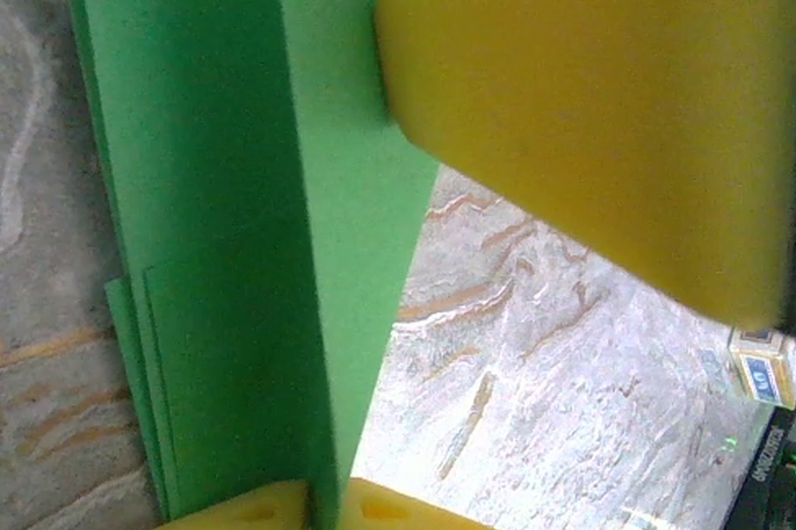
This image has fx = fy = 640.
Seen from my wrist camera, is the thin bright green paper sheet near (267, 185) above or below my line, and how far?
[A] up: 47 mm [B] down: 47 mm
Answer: [A]
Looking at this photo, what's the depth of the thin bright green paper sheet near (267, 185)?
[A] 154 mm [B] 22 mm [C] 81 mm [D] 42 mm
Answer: [C]
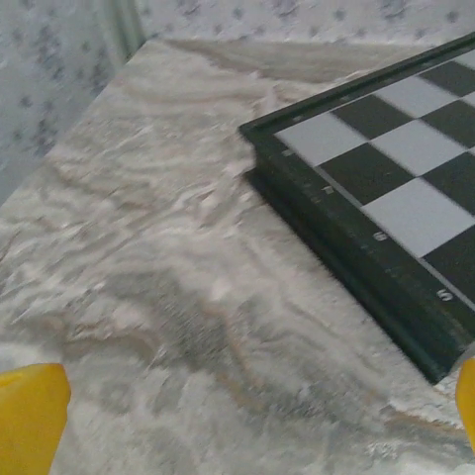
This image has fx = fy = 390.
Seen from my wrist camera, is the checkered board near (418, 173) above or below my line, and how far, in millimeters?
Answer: Up: 12 mm.
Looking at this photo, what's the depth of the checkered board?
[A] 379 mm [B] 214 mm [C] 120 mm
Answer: [B]
